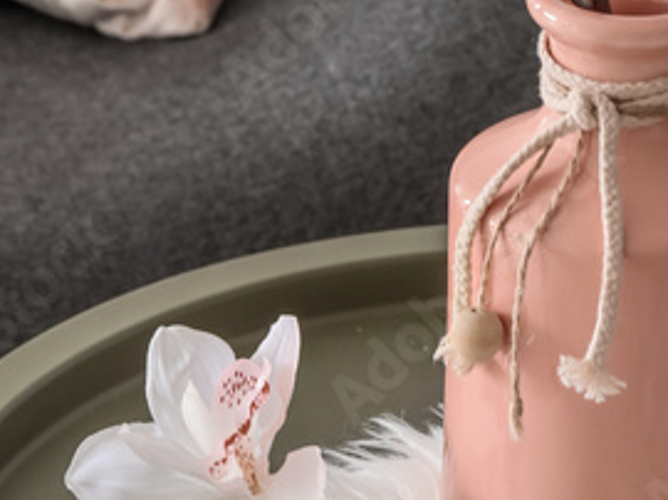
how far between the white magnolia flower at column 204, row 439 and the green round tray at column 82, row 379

0.16m

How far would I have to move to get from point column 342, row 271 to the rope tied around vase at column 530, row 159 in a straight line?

0.33m

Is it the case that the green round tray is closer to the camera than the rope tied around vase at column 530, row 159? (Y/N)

N

